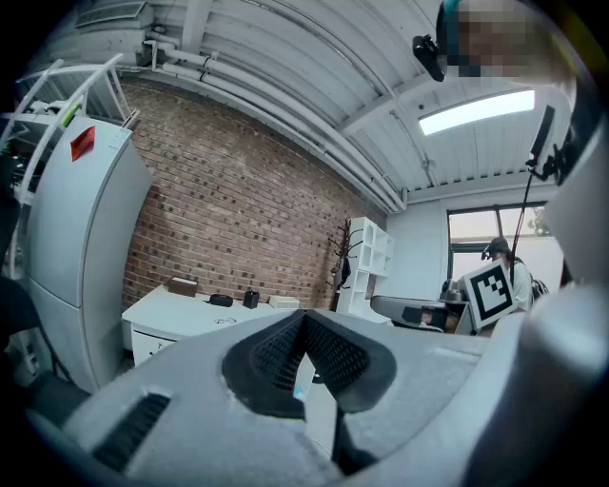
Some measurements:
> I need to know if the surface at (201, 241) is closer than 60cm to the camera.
No.
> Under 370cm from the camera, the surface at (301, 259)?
Yes.
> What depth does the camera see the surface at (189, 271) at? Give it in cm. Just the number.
94
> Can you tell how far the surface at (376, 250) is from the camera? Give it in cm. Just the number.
193
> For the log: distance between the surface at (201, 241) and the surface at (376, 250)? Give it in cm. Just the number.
207
